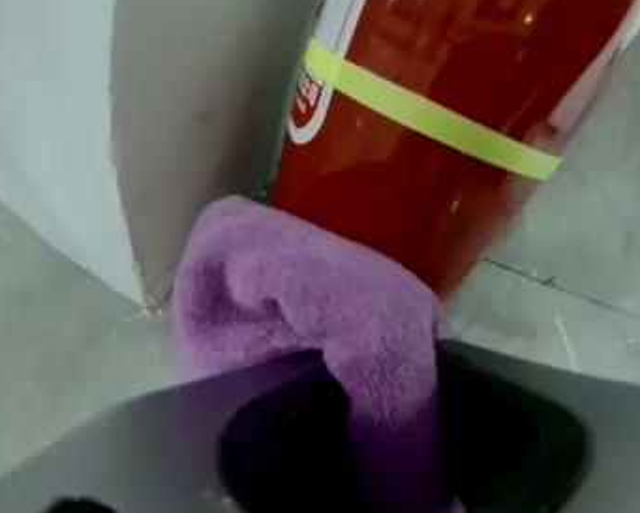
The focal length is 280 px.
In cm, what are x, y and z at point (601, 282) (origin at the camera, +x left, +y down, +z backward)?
(-33.0, 4.9, -23.9)

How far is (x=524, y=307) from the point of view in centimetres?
25.1

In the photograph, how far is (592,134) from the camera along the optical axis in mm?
153

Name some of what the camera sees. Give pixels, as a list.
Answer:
- cloth (314,318)
- red cylinder (496,2)

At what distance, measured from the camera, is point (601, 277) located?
235 millimetres

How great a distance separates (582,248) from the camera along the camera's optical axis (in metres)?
0.22

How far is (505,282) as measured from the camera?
0.26m

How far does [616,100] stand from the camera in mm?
127

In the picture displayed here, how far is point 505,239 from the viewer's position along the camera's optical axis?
0.24 m

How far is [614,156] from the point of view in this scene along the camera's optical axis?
0.507 ft

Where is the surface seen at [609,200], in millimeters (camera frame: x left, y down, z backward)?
(-275, -44, -180)

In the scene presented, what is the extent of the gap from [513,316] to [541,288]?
0.192 feet

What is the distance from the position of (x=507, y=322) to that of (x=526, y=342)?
30 mm
